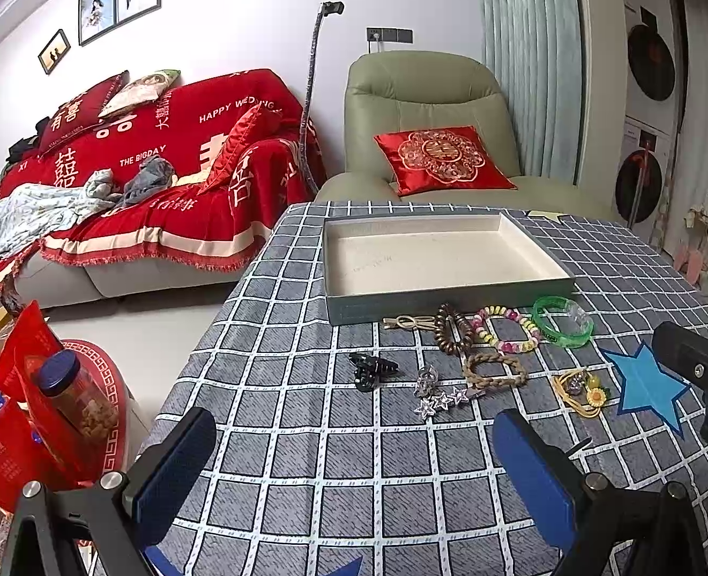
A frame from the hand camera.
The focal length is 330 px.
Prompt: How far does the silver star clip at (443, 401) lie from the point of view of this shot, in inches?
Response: 9.5 inches

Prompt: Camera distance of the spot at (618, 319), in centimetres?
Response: 30.9 centimetres

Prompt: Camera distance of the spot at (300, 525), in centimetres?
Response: 16.5 centimetres

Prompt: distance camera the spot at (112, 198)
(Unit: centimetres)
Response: 126.2 centimetres

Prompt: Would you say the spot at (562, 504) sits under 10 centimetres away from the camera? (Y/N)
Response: Y

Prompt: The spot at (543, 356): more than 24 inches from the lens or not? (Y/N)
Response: N

